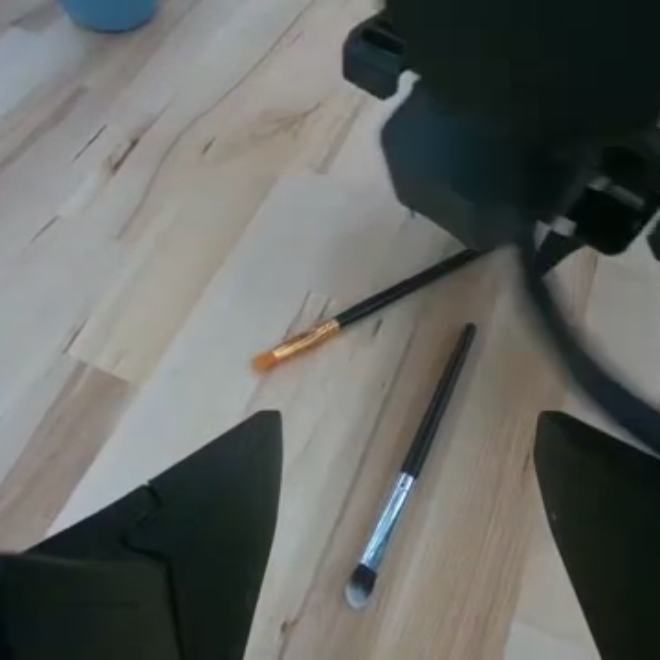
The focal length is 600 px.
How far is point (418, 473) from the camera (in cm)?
24.9
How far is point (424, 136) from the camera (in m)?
0.176
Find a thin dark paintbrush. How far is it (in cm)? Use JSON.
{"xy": [365, 574], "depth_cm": 22.5}
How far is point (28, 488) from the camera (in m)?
0.228
